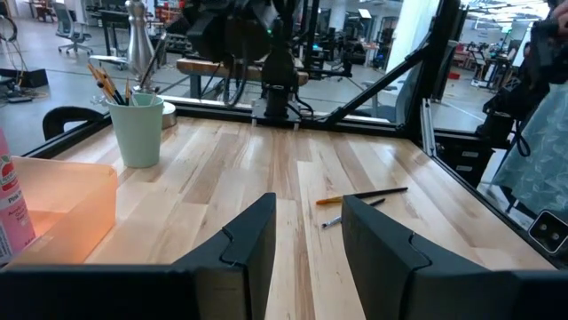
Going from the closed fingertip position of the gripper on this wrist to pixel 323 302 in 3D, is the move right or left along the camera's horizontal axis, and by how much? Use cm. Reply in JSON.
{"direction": "right", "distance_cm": 2.7}

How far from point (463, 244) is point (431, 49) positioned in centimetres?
50.4

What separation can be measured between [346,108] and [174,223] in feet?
1.779

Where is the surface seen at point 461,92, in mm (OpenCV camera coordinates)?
(2376, -962, 3872)

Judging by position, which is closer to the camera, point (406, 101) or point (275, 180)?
point (275, 180)

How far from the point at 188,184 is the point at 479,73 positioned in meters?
4.804

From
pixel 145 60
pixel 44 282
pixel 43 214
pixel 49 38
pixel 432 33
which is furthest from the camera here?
pixel 49 38

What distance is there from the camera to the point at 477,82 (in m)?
4.066

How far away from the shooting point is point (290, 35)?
2.083 ft

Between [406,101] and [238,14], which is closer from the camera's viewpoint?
[238,14]

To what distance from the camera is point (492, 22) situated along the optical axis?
385.9 centimetres

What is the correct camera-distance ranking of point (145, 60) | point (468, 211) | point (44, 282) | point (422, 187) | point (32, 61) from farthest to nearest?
1. point (32, 61)
2. point (145, 60)
3. point (422, 187)
4. point (468, 211)
5. point (44, 282)

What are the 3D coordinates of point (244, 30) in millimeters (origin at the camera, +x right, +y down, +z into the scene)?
(-54, -174, 375)

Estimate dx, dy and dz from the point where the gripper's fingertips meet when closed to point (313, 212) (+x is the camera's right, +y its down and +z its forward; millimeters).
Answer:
(30, 52, 308)

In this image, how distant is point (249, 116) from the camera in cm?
77.0

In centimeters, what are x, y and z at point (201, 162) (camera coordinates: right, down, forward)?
(-15.4, -0.3, 52.6)

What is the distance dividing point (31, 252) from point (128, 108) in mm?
256

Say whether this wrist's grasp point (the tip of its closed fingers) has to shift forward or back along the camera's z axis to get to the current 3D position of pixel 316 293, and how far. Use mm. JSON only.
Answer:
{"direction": "forward", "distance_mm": 180}

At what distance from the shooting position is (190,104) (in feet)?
2.612

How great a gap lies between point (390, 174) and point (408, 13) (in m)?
3.925

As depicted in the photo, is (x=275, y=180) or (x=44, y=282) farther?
(x=275, y=180)

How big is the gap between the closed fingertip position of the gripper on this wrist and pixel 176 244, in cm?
27.1

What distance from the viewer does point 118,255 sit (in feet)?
1.001

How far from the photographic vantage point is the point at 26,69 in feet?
11.314

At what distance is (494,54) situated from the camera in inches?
152.64

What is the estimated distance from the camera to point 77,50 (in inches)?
179.89

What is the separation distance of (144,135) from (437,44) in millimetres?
676
